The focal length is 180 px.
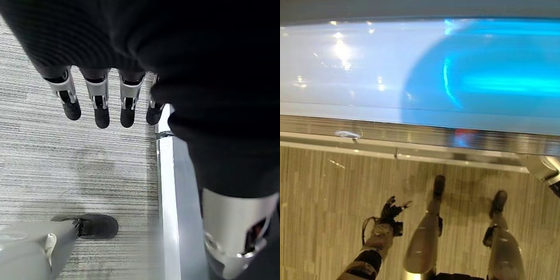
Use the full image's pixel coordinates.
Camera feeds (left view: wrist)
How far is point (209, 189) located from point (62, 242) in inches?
9.44

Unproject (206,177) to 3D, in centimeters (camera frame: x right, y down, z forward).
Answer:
(2.5, 1.4, 7.0)

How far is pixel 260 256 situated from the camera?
387 millimetres

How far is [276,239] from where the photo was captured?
407mm

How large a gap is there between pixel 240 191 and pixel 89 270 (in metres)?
0.53

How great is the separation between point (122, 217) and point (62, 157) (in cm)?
24.3

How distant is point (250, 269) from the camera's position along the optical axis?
1.225 ft

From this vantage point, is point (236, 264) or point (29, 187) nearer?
point (236, 264)

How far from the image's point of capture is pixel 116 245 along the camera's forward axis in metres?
0.48

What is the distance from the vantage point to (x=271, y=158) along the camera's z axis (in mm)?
58

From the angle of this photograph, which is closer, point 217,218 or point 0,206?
point 217,218

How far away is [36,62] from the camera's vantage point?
0.09 m

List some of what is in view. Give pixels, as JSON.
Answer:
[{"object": "floor", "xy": [6, 146]}]

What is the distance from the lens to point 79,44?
0.07 metres

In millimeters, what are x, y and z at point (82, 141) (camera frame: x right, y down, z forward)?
(-172, 4, 536)

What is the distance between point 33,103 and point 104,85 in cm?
48.1

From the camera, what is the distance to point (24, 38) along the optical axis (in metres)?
0.07
